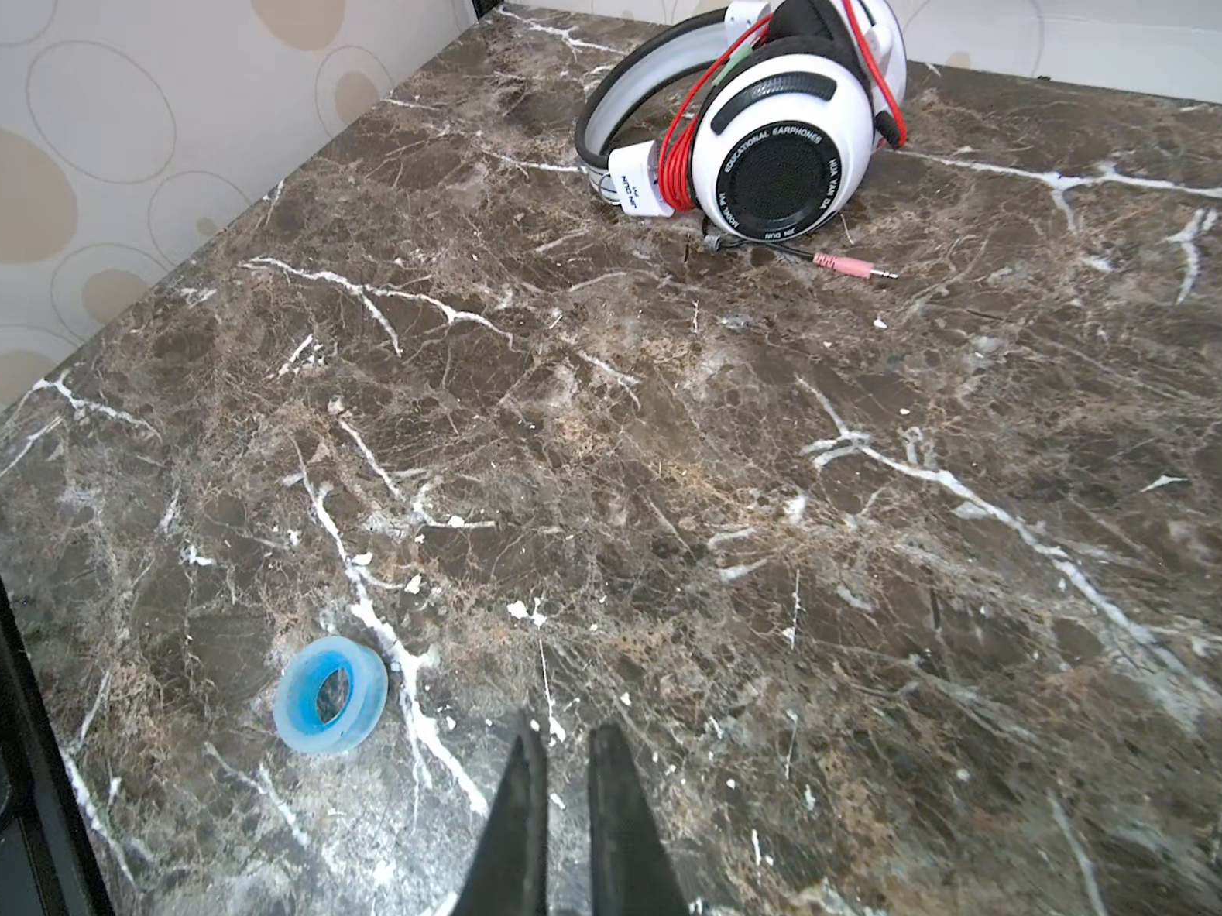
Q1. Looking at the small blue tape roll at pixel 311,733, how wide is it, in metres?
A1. 0.053m

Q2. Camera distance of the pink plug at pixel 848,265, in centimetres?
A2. 31.5cm

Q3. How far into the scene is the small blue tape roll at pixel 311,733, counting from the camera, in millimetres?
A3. 246mm

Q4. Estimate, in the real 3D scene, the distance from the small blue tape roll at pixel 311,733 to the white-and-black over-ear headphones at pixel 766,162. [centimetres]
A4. 36.0cm

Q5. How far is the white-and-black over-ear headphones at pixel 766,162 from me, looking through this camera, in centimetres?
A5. 28.7cm

